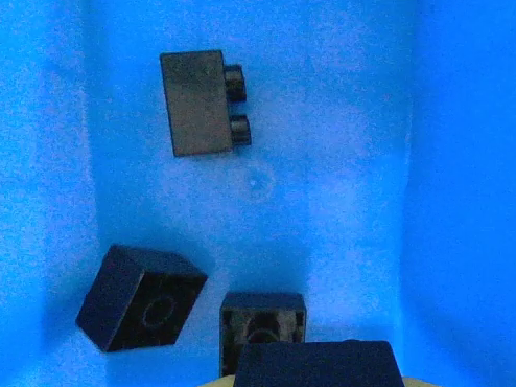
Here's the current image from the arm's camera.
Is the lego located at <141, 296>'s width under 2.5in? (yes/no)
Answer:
Yes
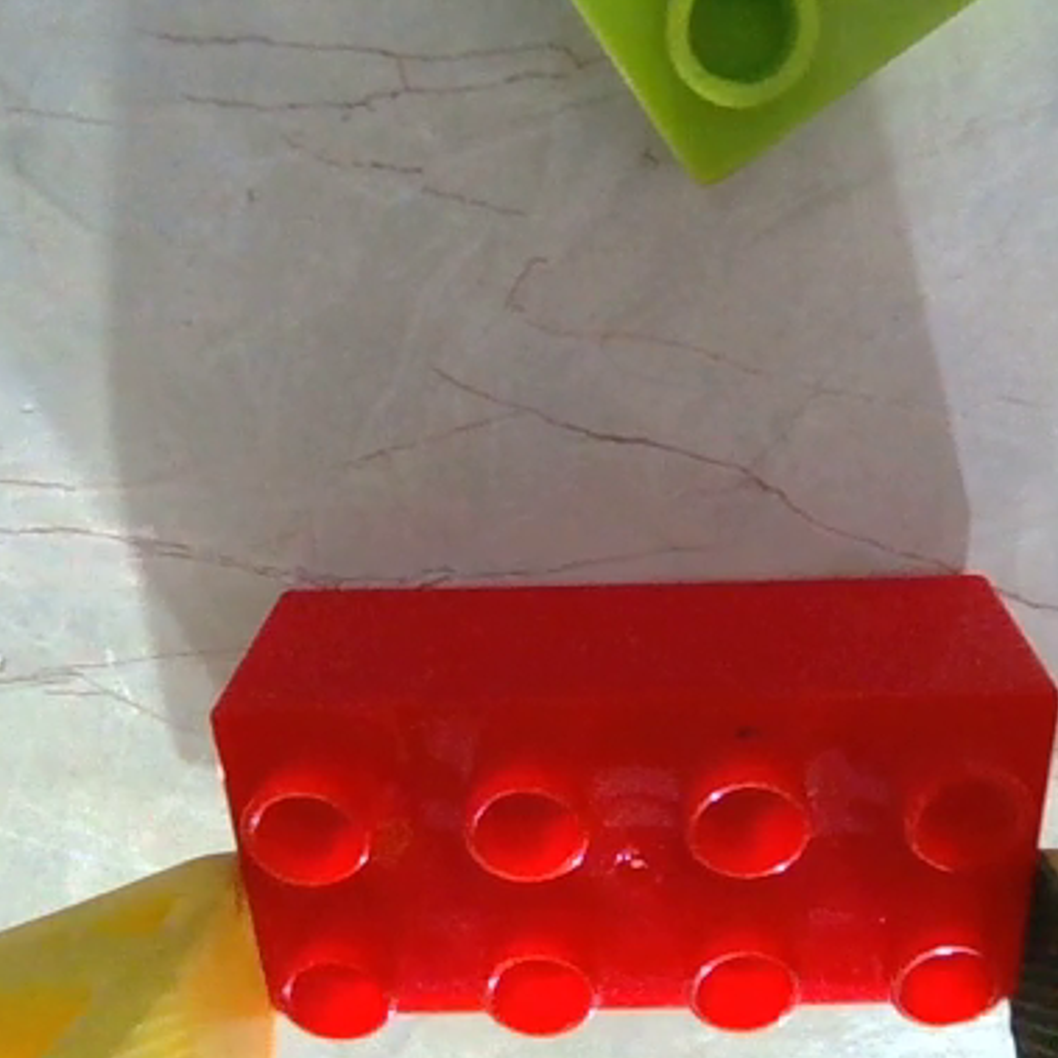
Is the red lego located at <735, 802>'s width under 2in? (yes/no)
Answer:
Yes
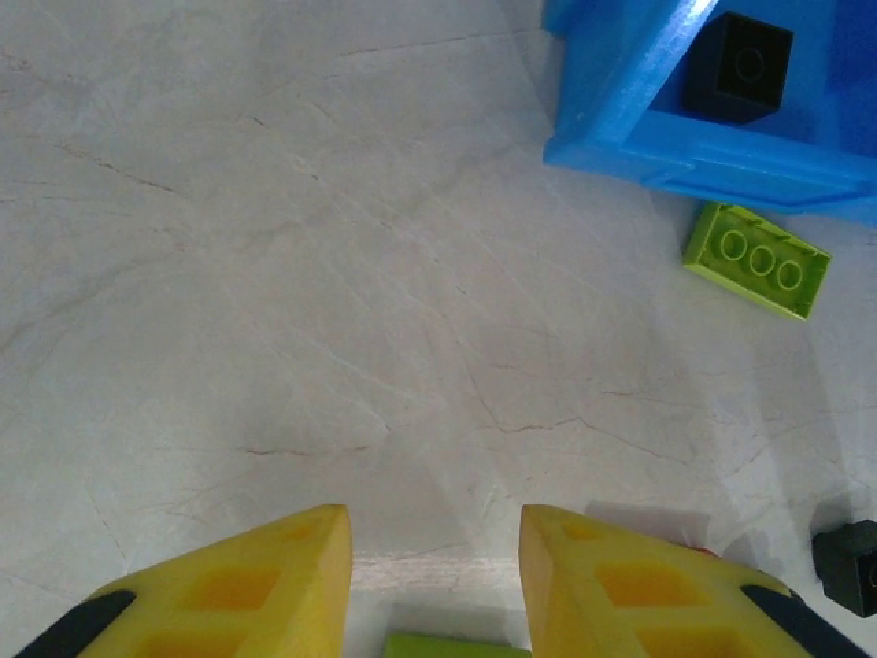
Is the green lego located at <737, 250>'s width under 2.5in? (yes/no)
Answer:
Yes
